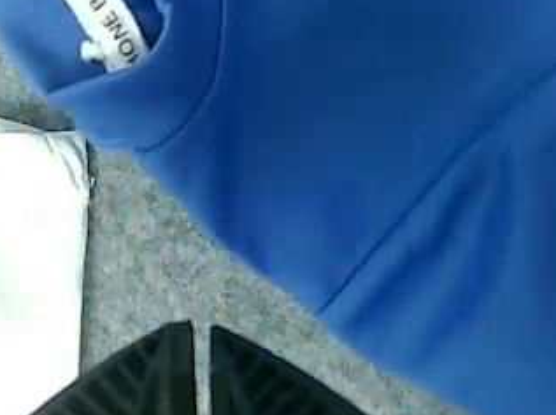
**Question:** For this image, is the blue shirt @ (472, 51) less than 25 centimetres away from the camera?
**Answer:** Yep.

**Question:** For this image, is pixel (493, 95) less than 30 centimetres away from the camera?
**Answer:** Yep.

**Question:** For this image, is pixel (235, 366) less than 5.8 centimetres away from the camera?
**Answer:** Nope.

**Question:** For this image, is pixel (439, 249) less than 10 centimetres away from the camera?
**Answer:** Nope.

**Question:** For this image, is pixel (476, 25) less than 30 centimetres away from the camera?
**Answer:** Yep.

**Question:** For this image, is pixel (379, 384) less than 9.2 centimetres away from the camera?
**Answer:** Nope.

